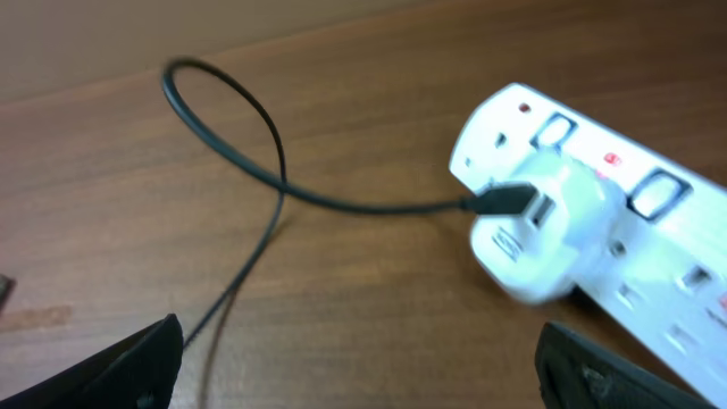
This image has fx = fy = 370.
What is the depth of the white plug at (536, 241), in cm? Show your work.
Real span ≈ 6.5 cm
Endpoints: (503, 287), (591, 169)
Span in the image = √((591 - 503)² + (287 - 169)²) = 147 px
Depth = focal length × real span / span in the image = 370 × 6.5 / 147 = 16.4 cm
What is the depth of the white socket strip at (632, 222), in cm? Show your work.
Real span ≈ 6.7 cm
Endpoints: (577, 286), (680, 167)
Span in the image = √((680 - 577)² + (286 - 167)²) = 157 px
Depth = focal length × real span / span in the image = 370 × 6.7 / 157 = 15.8 cm
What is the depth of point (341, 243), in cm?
24.0
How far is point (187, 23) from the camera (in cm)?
47.7
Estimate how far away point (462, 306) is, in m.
0.195
